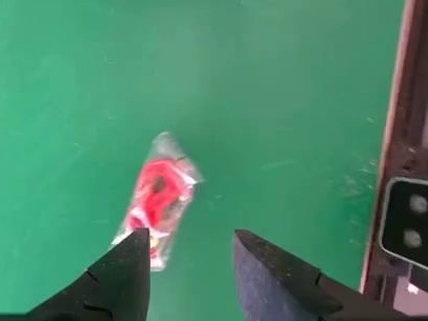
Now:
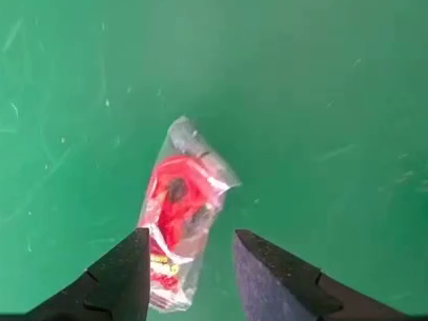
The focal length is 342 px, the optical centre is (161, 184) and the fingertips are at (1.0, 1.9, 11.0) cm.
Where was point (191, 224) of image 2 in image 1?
[169, 211]
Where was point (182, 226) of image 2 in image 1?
[161, 211]
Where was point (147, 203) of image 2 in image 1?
[136, 193]
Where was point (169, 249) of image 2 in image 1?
[151, 225]
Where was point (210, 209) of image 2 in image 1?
[183, 200]
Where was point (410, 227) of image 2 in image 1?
[331, 222]
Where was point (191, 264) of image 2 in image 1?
[167, 238]
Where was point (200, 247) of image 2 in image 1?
[174, 226]
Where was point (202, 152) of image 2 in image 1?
[178, 157]
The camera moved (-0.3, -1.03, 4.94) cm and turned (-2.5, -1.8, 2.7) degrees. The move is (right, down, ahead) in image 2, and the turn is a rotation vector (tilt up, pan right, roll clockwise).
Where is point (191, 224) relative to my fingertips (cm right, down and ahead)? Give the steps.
Same point in image 1: (169, 211)
Lens distortion: small
Corrected for the turn = (169, 211) rotated by (2.5, 1.8, -2.7) degrees = (181, 195)
Shift in y = 195 - 224 = -29 px
Pixels from centre = 195 - 184 = 11 px
Depth = (focal length × move down - pixels from centre × move ahead) / shift = (342 × (-1.03) - 11 × 4.94) / (-29) = (-352.26 - 54.34) / (-29) = -406.6 / (-29) = 14.0 cm
Right of the camera = (x - centre x) × depth / focal length = (191 - 161) × 14.0 / 342 = 1.2 cm
Down from the camera = (y - centre y) × depth / focal length = (224 - 184) × 14.0 / 342 = 1.6 cm
From the fingertips = (right, down, depth) - fingertips = (1.2, 1.6, 14.0) - (1.0, 1.9, 11.0) = (0.2, -0.3, 3.0) cm
Between the fingers? no
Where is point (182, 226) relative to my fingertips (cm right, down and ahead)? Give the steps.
Same point in image 1: (161, 211)
Lens distortion: small
Corrected for the turn = (161, 211) rotated by (2.5, 1.8, -2.7) degrees = (173, 196)
Shift in y = 196 - 226 = -30 px
Pixels from centre = 196 - 184 = 12 px
Depth = (focal length × move down - pixels from centre × move ahead) / shift = (342 × (-1.03) - 12 × 4.94) / (-30) = (-352.26 - 59.28) / (-30) = -411.54 / (-30) = 13.7 cm
Right of the camera = (x - centre x) × depth / focal length = (182 - 161) × 13.7 / 342 = 0.8 cm
Down from the camera = (y - centre y) × depth / focal length = (226 - 184) × 13.7 / 342 = 1.7 cm
From the fingertips = (right, down, depth) - fingertips = (0.8, 1.7, 13.7) - (1.0, 1.9, 11.0) = (-0.2, -0.2, 2.7) cm
Between the fingers? no
